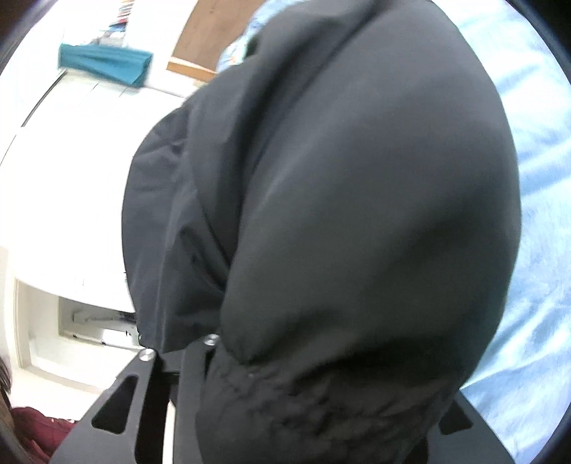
d(the spot at x=186, y=94, the spot at x=92, y=229) (centimeters):
121.3
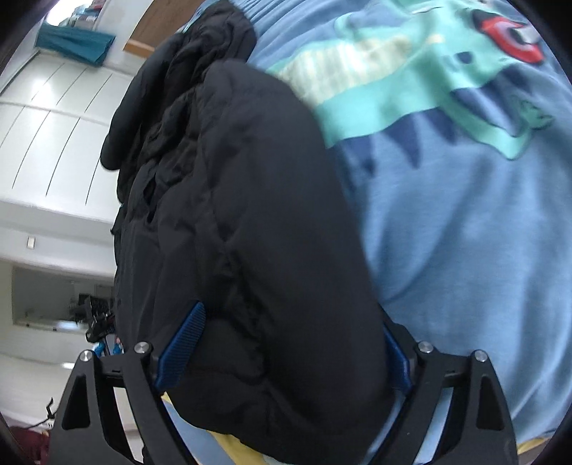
d(the spot at x=217, y=218, the spot at x=341, y=376) (centimeters):
8.4
